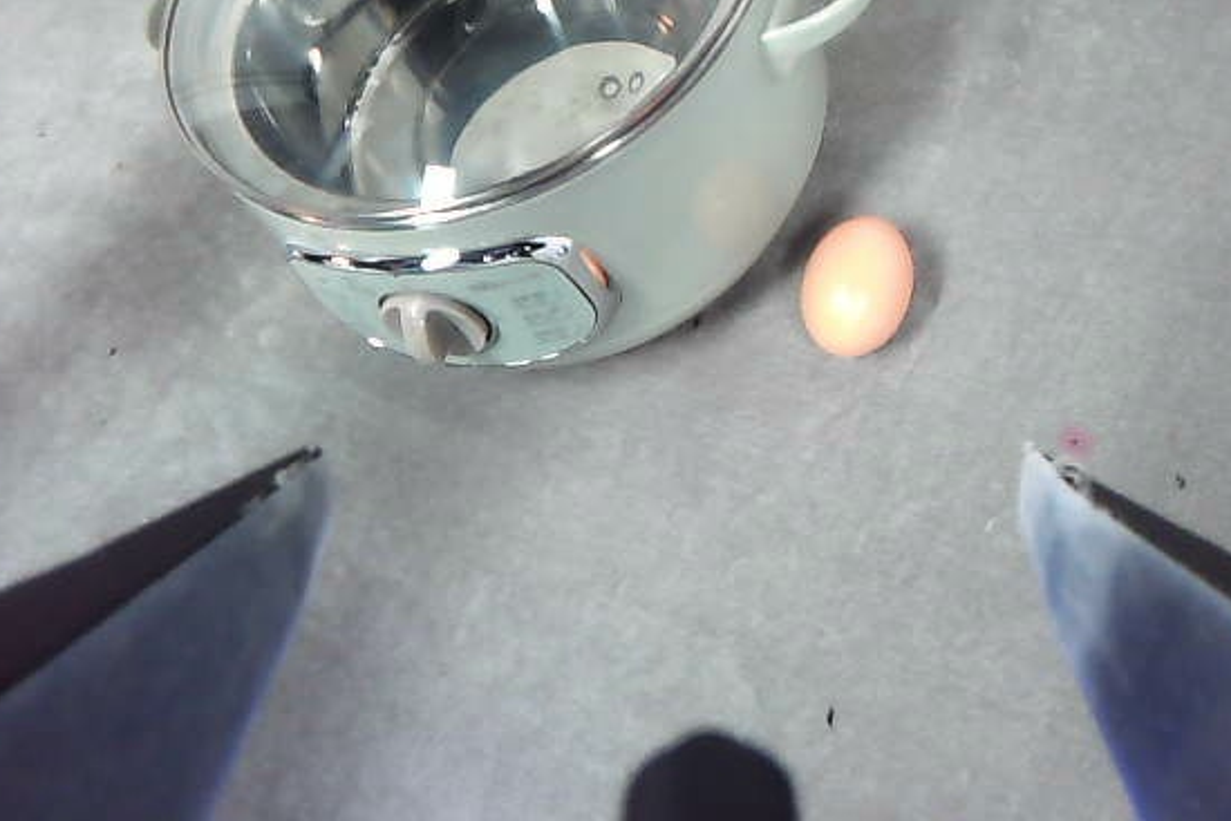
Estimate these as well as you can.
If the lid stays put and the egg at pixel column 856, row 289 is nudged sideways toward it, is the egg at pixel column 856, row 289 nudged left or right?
left
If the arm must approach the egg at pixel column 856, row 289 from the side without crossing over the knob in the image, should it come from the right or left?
right
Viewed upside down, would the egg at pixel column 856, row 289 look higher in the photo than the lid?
yes
